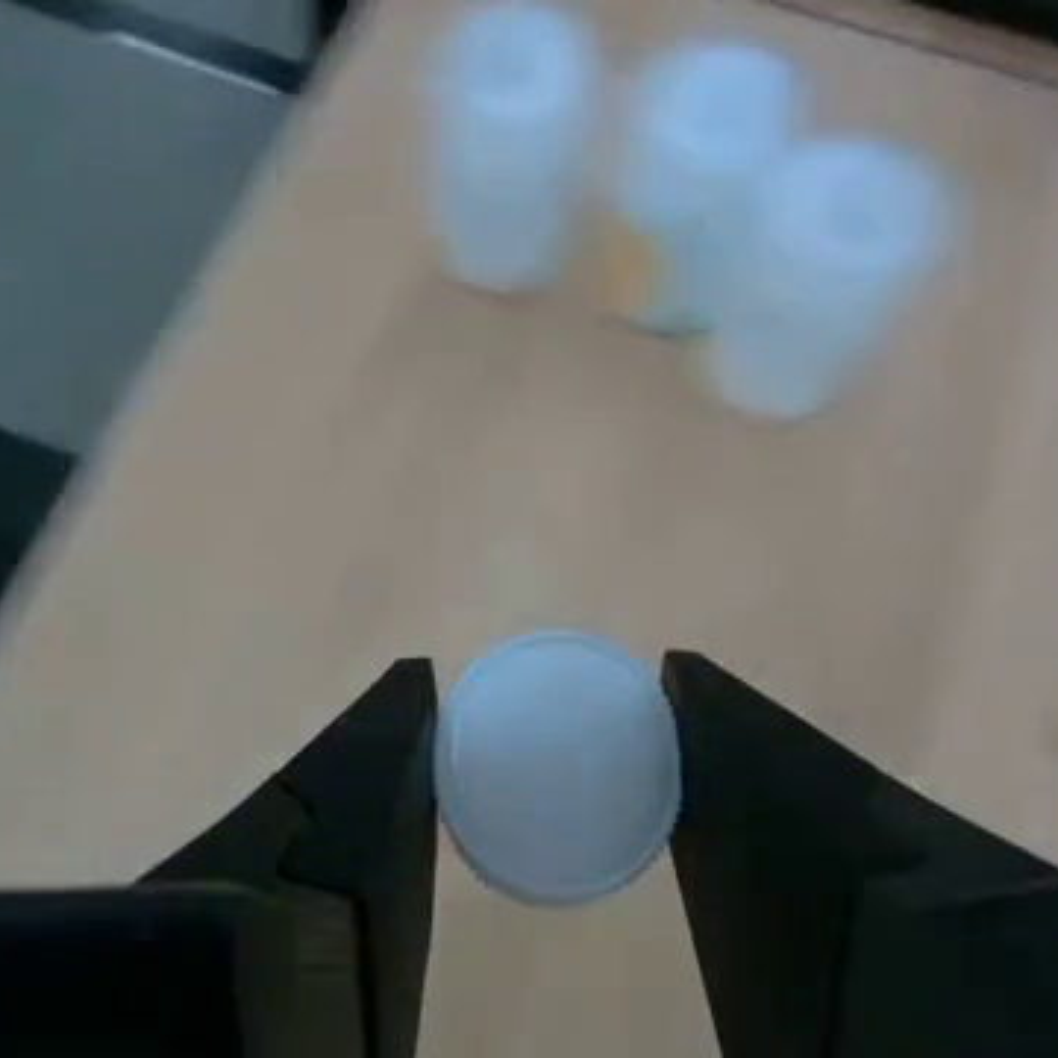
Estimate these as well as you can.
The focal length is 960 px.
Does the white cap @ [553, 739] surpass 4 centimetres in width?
No.
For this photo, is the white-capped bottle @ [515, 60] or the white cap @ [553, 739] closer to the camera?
The white cap.
